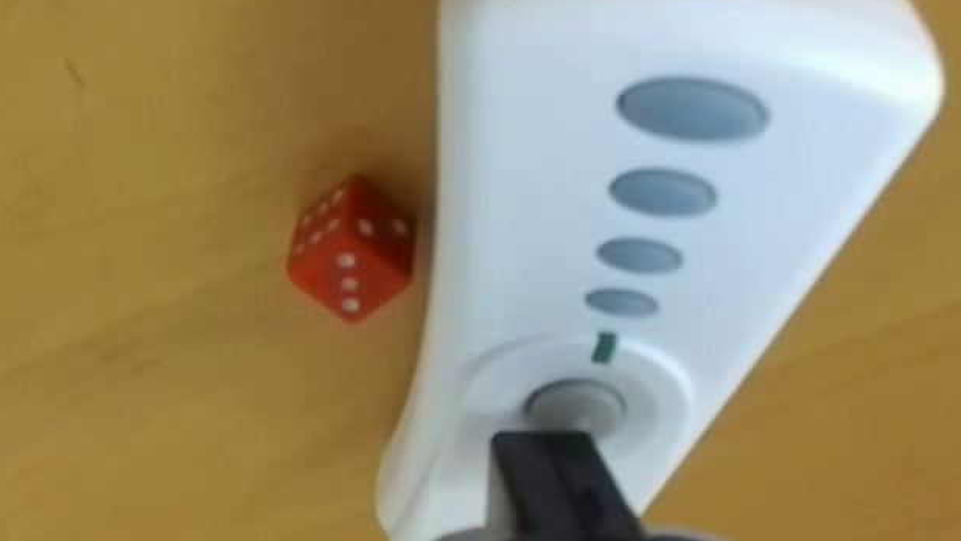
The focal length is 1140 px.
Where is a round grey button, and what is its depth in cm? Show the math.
Pixel: (708, 111)
Edge pixels: (619, 109), (765, 109)
Size in pixels = 765 - 619 = 146 px
Physical size ≈ 1.7 cm
Depth = focal length · physical size / size in pixels = 1140 · 1.7 / 146 = 13.3 cm
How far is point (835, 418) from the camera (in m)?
0.219
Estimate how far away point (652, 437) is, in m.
0.175
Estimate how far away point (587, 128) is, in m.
0.138
